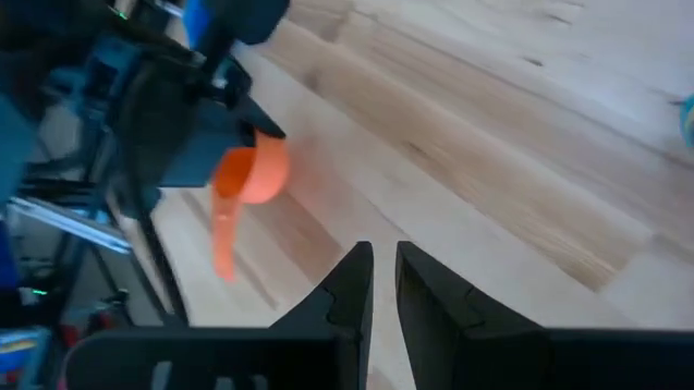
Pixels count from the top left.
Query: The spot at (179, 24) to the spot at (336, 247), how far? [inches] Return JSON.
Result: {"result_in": 14.5}
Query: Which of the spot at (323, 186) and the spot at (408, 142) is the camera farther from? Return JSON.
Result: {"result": "spot at (323, 186)"}
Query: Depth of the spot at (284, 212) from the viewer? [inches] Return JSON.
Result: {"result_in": 12.9}
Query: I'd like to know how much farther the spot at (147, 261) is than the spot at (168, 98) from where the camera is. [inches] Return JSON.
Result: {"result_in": 10.8}
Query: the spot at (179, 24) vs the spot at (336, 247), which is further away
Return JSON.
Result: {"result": "spot at (179, 24)"}
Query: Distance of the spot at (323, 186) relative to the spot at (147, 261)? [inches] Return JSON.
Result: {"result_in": 12.1}
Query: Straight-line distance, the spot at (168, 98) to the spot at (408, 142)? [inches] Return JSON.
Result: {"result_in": 6.2}
